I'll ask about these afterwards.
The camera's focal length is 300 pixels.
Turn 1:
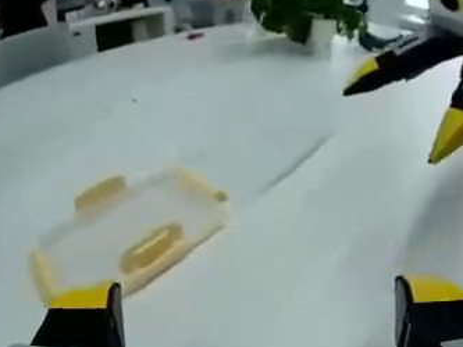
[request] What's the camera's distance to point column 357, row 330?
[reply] About 18 cm.
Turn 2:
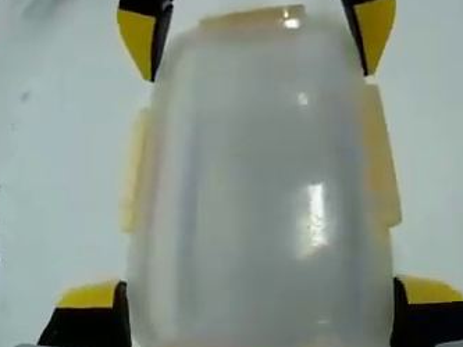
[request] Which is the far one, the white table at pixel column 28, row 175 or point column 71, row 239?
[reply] The white table at pixel column 28, row 175 sits farther back.
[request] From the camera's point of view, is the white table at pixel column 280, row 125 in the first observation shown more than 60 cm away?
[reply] No
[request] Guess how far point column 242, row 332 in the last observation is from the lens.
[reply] It's 13 cm away.
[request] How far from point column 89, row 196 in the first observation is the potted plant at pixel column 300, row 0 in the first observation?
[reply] Close to 71 cm.
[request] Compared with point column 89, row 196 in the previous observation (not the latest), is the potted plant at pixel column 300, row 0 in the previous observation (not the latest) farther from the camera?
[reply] Yes
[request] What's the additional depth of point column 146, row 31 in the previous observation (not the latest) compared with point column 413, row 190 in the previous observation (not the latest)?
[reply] Estimated 261 cm.
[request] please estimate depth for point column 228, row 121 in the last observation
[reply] Looks like 17 cm.
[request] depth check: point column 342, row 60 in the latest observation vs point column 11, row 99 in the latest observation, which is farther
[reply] Point column 11, row 99 in the latest observation is further away.
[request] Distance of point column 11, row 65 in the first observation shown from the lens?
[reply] That's 77 cm.
